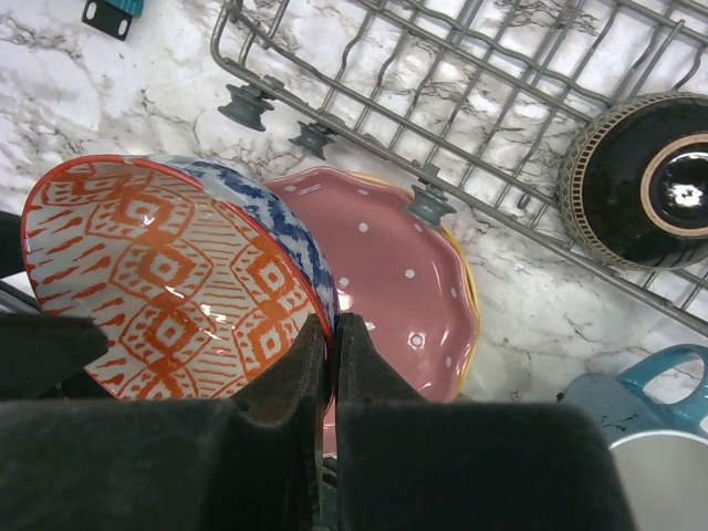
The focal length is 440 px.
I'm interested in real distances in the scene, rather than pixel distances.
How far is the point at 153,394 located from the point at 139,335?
0.083ft

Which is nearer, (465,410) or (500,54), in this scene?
(465,410)

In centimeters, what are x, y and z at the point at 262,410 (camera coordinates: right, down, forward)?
(-1.6, 2.4, 7.2)

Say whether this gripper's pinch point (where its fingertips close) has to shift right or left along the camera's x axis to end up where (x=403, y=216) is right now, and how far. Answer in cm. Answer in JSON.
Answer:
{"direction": "right", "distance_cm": 3.5}

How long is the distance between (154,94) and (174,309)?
24.2cm

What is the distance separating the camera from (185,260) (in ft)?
0.600

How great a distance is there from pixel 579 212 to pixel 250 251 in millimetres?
204

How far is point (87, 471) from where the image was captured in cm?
3.0

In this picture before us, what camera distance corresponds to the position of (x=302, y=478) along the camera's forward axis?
8.1cm

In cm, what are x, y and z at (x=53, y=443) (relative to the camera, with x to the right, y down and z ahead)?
(-2.3, 1.3, 3.2)

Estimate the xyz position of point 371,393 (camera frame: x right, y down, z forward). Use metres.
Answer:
(0.003, 0.023, 0.081)

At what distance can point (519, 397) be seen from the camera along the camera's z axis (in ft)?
1.099

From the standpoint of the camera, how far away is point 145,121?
356 millimetres

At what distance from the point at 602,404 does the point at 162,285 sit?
25.5cm

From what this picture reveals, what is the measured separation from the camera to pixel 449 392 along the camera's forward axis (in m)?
0.282

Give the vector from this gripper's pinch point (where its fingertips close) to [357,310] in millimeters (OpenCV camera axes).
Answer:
(6, 9, 147)

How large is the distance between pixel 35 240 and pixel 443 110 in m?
0.258

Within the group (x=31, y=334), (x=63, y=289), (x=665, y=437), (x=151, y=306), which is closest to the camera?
(x=31, y=334)

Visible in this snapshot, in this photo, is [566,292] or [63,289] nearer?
[63,289]

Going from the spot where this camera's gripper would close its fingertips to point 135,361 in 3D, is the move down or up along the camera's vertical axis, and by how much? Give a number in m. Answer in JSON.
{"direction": "down", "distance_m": 0.019}

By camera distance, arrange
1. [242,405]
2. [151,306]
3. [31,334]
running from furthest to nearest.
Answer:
[151,306]
[31,334]
[242,405]

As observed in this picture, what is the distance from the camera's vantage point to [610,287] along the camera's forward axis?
0.308 m

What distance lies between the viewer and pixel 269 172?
0.343 m

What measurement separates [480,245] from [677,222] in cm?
12.2

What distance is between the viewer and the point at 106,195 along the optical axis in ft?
0.487

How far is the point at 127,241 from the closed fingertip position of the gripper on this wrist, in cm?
9.2
